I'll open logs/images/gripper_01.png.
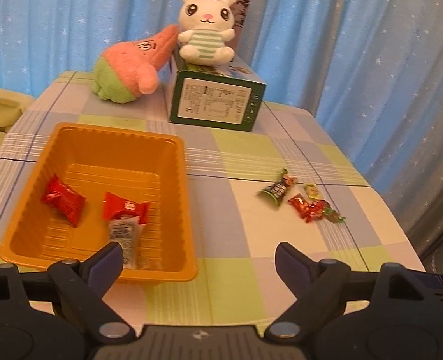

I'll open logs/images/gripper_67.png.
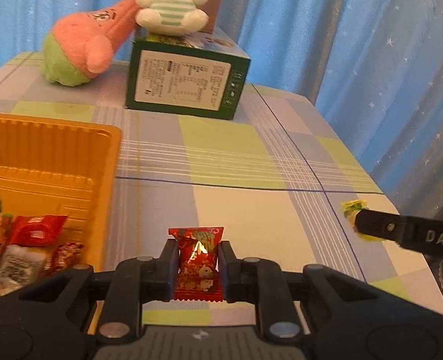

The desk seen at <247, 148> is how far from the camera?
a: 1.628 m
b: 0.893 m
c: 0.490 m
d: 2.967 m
c
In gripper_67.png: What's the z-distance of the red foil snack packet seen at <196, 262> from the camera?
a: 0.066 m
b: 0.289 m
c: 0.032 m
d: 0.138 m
d
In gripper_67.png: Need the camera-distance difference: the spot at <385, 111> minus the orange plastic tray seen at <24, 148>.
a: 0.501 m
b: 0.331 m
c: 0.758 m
a
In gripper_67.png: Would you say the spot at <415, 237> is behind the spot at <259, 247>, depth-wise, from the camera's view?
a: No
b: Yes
a
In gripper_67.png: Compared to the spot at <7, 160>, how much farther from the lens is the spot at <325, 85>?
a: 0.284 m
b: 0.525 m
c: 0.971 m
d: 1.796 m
b
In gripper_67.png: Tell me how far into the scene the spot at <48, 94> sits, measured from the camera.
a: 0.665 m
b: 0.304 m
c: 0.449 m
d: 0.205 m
c
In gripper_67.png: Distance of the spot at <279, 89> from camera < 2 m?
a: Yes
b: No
a
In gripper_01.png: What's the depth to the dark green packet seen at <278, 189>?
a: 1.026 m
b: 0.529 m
b
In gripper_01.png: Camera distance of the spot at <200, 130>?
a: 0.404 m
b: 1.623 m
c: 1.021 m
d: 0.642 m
d
